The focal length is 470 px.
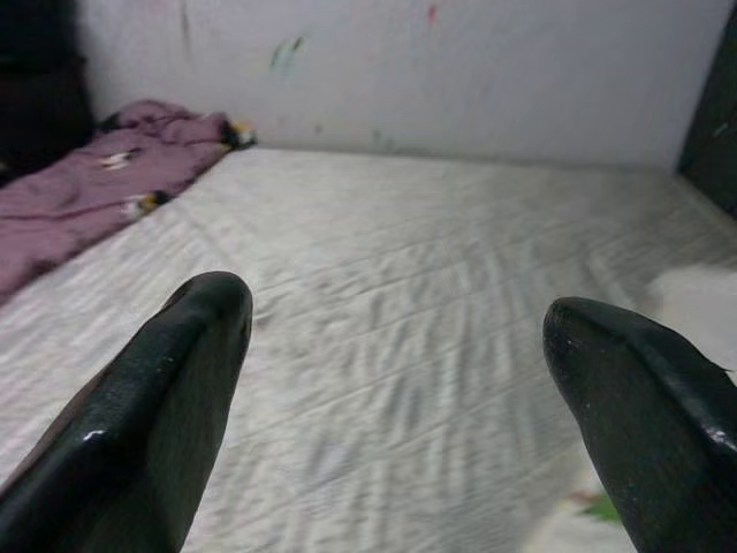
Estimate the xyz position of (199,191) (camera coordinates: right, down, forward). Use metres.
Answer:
(-0.424, -0.206, 1.151)

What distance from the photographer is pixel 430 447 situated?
510 mm

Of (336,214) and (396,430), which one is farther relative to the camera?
(336,214)

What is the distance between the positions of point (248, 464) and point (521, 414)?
0.31 m

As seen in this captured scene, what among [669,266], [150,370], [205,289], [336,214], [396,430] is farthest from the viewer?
[336,214]

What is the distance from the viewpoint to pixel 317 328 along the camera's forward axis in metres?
0.69

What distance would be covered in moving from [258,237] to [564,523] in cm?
75.0

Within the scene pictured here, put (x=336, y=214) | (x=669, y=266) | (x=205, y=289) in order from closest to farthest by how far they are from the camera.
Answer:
(x=205, y=289) < (x=669, y=266) < (x=336, y=214)

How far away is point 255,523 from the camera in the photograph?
438 millimetres

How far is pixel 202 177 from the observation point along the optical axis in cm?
123.8

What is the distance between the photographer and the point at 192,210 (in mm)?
1061

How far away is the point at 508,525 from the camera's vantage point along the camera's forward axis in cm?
43.4

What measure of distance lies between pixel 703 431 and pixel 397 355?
59.1 centimetres

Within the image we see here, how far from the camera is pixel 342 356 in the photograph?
639 millimetres

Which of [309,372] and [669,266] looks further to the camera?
[669,266]

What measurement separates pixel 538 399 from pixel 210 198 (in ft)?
2.85

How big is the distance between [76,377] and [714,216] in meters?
1.22

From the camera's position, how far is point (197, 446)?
7.3 cm

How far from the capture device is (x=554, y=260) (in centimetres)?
86.3

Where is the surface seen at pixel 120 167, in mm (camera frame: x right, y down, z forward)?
(-654, -281, 1213)

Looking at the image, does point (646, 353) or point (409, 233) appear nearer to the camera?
point (646, 353)

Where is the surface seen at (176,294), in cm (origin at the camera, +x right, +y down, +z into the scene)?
(-3.9, 0.4, 9.3)

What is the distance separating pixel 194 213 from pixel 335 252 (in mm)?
374
